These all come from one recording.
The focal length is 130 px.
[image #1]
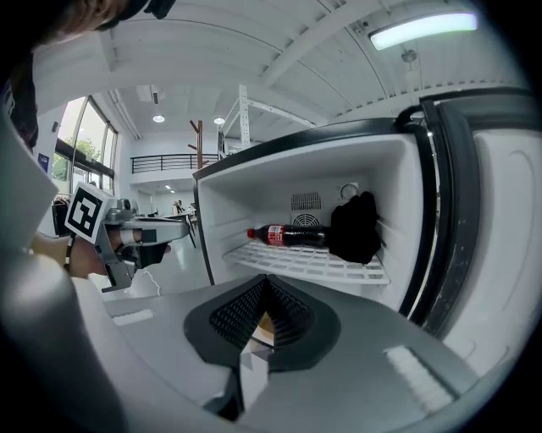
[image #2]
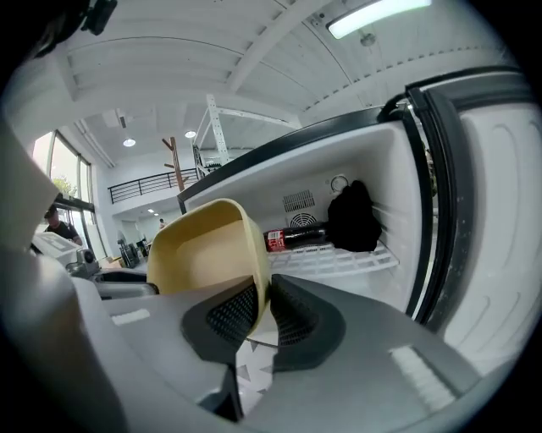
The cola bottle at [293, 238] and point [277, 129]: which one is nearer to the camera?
The cola bottle at [293, 238]
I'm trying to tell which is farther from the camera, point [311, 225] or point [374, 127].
Point [311, 225]
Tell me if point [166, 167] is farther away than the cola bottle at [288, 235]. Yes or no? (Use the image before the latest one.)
Yes
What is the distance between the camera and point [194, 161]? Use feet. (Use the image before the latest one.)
About 17.9 ft
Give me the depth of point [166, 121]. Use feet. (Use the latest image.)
About 8.7 ft
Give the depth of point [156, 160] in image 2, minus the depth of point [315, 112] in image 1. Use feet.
7.9 ft
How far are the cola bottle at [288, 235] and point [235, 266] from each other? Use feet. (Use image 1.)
About 0.6 ft
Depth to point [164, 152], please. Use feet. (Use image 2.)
About 15.0 ft
